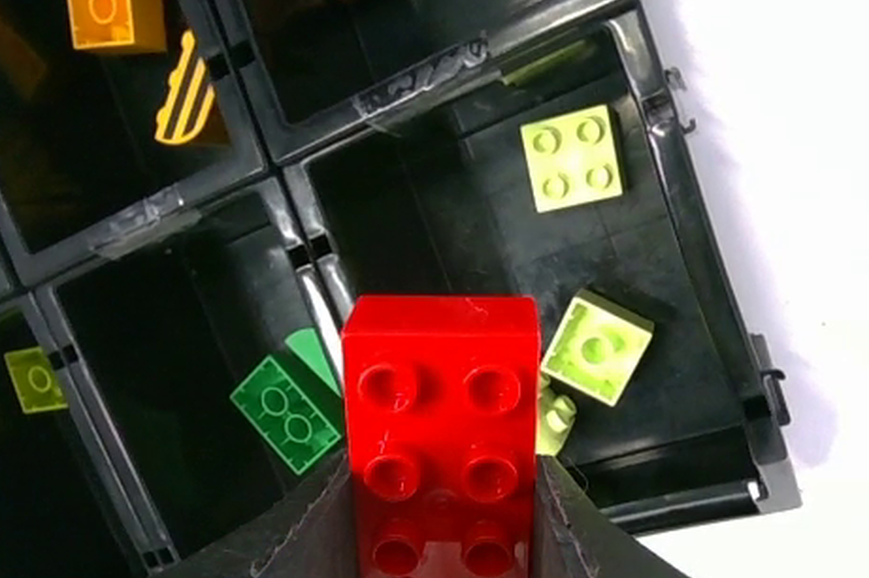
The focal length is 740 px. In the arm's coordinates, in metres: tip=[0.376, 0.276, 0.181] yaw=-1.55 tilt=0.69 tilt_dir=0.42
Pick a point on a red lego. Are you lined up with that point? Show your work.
Red lego: pixel (440, 366)
Where the gripper would land if lowered straight down: (445, 468)
Gap right in the image ≈ 0.006 m
Gap up in the image ≈ 0.026 m
Image right, in the arm's axes = (cos(yaw), sin(yaw)) = (cos(-1.55), sin(-1.55)) = (0.021, -1.000)
Image up, in the arm's axes = (-sin(yaw), cos(yaw)) = (1.000, 0.021)
Move = gap right · image right + gap up · image up = 0.006 · (0.021, -1.000) + 0.026 · (1.000, 0.021) = (0.026, -0.005) m
New position = tip + move = (0.376, 0.276) + (0.026, -0.005) = (0.402, 0.271) m
Distance to move = √(0.026² + (-0.005)²) = 0.026 m
Lined up (within 0.02 m)? 0.026 ≥ 0.02, so no
